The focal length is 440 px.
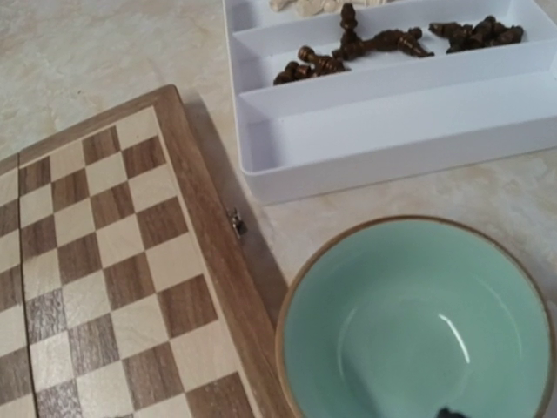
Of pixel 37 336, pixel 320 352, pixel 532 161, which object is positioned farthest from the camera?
pixel 532 161

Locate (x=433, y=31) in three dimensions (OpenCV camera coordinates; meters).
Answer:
(0.142, -0.157, 0.366)

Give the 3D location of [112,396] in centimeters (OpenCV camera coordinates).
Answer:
(-8.7, 10.0, 22.0)

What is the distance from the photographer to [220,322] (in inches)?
9.25

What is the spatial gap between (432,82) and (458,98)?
24mm

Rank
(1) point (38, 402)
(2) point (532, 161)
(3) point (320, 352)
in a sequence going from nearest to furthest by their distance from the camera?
(3) point (320, 352) → (1) point (38, 402) → (2) point (532, 161)

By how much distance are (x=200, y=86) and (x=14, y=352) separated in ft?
0.844

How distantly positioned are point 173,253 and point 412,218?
0.459 feet

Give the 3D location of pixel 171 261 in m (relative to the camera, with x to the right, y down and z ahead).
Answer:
(-0.061, 0.031, 0.260)

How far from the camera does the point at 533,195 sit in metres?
0.271

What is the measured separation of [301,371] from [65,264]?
17.3cm

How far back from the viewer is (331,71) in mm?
344

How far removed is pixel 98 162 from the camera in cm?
31.5

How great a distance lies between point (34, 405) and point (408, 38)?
376 millimetres

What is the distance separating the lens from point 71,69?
1.427 feet

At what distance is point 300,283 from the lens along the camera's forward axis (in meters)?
0.200

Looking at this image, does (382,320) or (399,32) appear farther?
(399,32)

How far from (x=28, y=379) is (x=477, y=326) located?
247mm

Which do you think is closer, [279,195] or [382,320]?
[382,320]

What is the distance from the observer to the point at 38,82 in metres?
0.434

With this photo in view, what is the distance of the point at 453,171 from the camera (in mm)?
291

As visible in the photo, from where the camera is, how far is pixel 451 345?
203 millimetres

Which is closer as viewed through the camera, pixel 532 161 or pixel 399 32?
pixel 532 161
